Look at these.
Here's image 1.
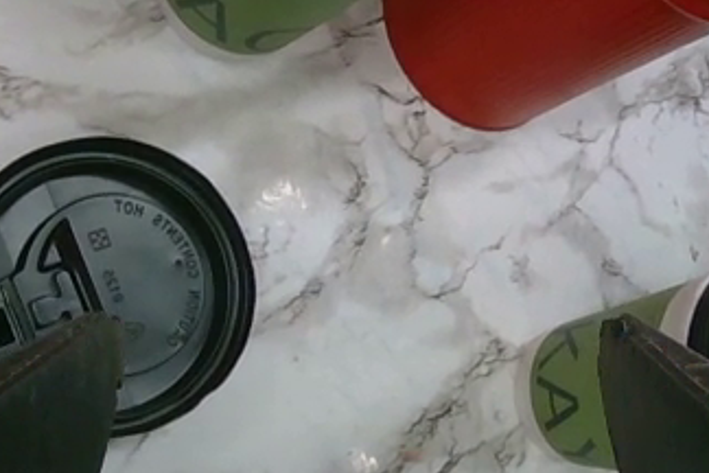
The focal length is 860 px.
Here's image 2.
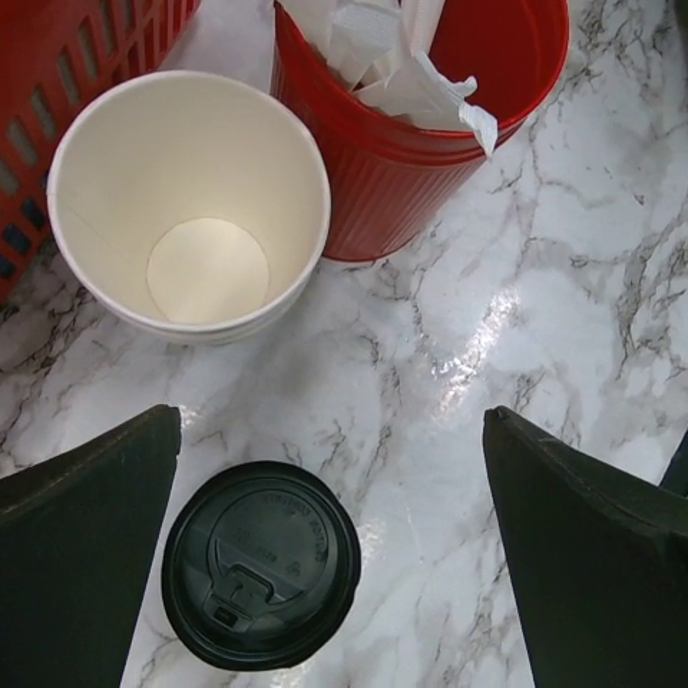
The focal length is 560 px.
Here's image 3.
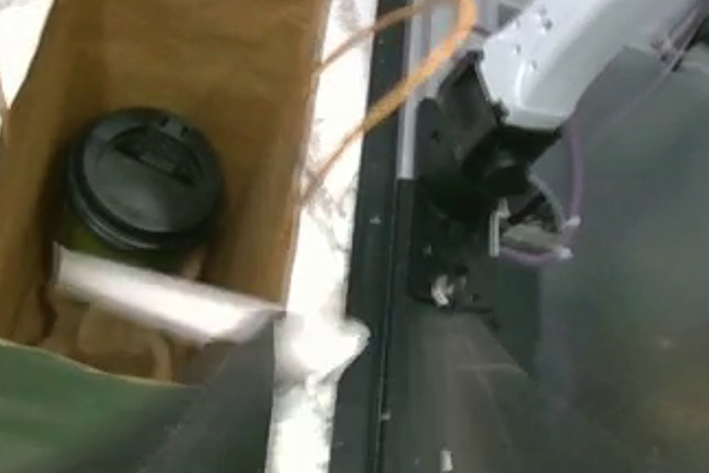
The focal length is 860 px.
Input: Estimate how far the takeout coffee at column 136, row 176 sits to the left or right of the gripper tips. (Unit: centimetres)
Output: left by 13.3 centimeters
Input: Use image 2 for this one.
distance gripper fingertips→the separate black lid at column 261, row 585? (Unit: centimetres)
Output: 15.9 centimeters
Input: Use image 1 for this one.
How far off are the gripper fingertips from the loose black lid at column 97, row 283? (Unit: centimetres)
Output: 14.7 centimeters
